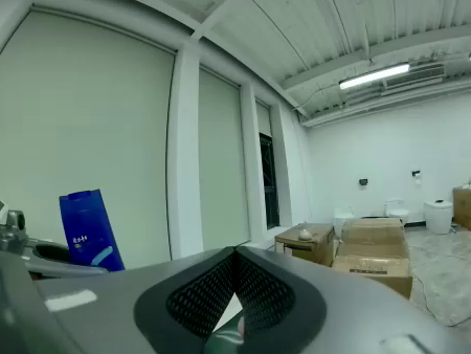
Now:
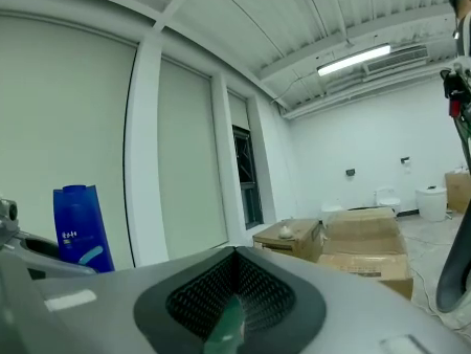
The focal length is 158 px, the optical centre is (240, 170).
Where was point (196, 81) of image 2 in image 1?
[226, 89]
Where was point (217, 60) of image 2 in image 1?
[246, 70]
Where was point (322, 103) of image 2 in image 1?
[341, 113]
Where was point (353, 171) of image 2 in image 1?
[366, 181]
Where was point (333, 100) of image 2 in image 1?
[351, 111]
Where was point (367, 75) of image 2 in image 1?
[385, 90]
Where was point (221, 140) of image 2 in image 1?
[248, 147]
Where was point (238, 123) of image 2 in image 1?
[262, 130]
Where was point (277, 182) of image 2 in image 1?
[295, 188]
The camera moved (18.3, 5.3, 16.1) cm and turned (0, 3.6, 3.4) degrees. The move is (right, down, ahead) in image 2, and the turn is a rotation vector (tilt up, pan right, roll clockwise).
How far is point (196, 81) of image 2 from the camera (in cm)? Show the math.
Match in image 1: (226, 89)
Lens distortion: too large to triangulate
Estimated depth ~ 176.3 cm
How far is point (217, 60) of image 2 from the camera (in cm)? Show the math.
Match in image 1: (246, 70)
Lens distortion: too large to triangulate
Estimated depth ~ 183.2 cm
